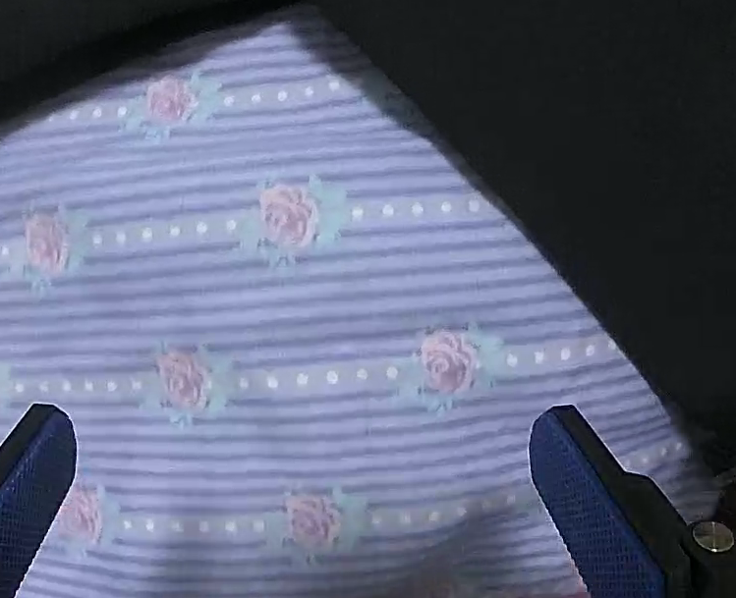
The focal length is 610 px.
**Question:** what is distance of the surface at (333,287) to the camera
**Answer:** Approximately 0.192 m.

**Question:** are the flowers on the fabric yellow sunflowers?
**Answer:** no, they're pink roses

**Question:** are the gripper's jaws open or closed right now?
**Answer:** the jaws are open, with a wide gap between them.

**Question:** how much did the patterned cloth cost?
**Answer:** i can't tell the price of the cloth from a photo.

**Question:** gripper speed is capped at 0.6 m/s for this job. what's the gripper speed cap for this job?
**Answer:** the gripper speed is capped at 0.6 m/s.

